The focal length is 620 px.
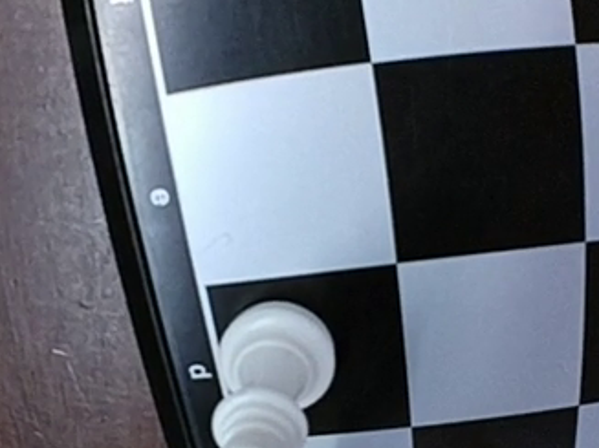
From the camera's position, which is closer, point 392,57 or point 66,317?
point 392,57

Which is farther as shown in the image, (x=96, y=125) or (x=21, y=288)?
(x=21, y=288)

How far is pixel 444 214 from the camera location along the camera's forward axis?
0.095 m

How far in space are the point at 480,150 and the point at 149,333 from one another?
63 millimetres

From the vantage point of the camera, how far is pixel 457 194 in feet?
0.307

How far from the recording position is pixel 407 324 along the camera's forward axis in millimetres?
100

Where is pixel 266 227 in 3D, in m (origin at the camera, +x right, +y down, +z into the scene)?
(-0.005, 0.001, 0.098)

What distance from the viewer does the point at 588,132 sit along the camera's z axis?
0.089m

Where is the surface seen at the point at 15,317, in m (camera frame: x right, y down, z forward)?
(-0.062, 0.020, 0.125)

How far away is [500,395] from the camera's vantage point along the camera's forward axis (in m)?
0.103

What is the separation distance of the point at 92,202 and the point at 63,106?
19 mm

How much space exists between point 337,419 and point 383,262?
1.20 inches

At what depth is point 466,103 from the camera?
90mm

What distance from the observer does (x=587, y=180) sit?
0.298 ft

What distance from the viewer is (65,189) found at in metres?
0.116

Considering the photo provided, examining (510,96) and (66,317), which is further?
(66,317)

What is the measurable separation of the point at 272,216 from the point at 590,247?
5.2 centimetres

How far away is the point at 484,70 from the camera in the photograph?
8.8 centimetres

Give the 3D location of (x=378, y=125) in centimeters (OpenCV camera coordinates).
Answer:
(1.2, -1.5, 9.2)

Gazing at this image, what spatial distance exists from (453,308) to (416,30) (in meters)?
0.044

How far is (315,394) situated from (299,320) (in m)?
0.012
